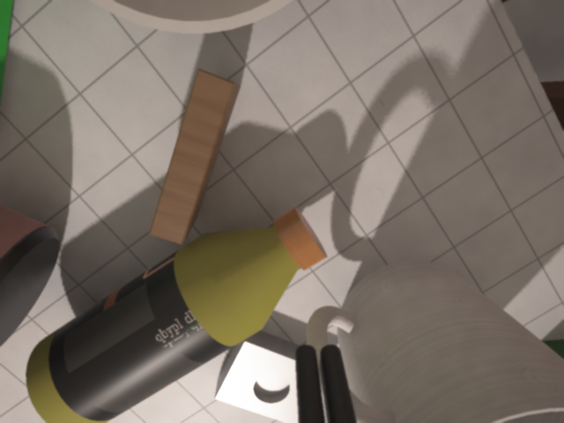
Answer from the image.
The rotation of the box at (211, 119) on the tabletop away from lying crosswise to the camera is 69°.
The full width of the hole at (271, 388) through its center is 1 in.
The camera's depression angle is 73°.
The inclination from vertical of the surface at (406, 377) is 1°.
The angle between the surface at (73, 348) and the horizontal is 48°.
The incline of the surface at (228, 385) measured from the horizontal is 1°.
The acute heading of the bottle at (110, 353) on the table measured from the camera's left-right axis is 33°.
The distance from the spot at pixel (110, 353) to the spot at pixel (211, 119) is 5 in.
